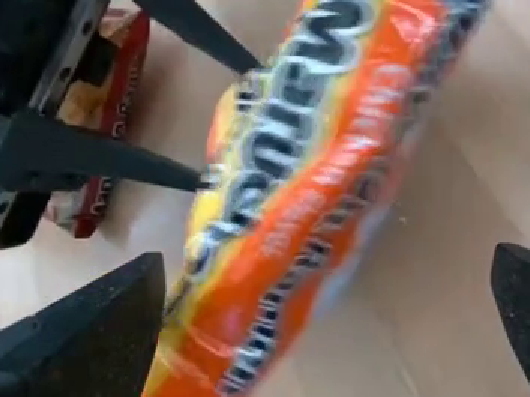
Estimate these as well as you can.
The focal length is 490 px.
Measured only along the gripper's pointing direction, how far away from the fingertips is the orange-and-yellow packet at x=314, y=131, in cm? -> approx. 1.4 cm
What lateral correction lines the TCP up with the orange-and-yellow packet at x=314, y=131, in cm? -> left 0.3 cm
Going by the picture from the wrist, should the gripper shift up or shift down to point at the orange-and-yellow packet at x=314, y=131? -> up
